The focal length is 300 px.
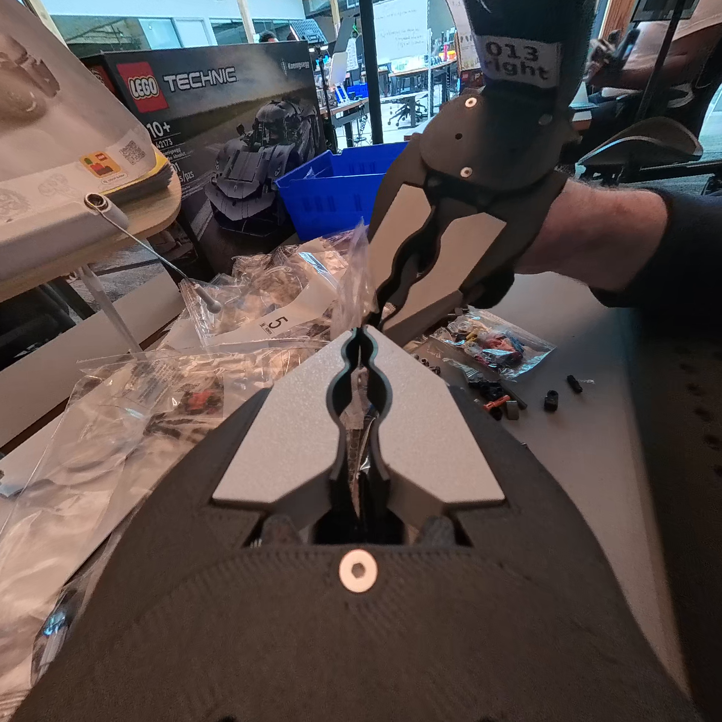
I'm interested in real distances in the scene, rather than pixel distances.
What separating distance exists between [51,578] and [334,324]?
24.8 cm

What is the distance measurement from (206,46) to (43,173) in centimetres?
34.1

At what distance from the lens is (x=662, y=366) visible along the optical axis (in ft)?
0.748

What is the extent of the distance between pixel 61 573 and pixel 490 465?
0.936 feet

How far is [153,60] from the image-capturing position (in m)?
0.334

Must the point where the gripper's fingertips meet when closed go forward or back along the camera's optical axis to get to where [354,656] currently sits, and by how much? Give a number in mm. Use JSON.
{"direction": "back", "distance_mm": 111}

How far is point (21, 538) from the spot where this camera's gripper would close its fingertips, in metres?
0.294

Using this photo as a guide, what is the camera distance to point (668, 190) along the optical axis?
219 mm

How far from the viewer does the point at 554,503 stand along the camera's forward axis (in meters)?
0.063

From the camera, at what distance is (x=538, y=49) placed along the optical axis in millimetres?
125

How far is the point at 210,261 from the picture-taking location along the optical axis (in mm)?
450

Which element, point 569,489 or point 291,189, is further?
point 291,189

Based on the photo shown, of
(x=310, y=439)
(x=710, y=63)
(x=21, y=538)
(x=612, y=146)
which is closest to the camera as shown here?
(x=310, y=439)

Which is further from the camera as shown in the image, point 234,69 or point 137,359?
point 234,69

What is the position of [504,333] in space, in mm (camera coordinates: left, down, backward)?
(-142, -27, -298)

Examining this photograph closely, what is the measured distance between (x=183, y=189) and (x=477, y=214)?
40.2cm

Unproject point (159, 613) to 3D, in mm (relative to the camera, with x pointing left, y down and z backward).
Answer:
(30, 37, -45)

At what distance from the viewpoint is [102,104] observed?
0.203 m

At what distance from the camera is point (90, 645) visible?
0.045 metres

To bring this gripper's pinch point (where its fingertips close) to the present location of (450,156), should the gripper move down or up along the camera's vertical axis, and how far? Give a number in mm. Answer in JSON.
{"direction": "up", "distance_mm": 94}

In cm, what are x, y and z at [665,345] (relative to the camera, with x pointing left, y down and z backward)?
(-24.1, -1.3, -24.0)

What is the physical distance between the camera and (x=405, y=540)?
7.07 inches

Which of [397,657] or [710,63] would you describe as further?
[710,63]

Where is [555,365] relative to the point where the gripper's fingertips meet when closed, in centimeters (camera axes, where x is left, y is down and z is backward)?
(-17.2, 2.0, -11.6)

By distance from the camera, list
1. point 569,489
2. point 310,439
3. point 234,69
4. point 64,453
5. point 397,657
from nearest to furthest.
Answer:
point 397,657 < point 310,439 < point 569,489 < point 64,453 < point 234,69

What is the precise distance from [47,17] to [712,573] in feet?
24.374

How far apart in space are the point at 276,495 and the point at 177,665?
2.8cm
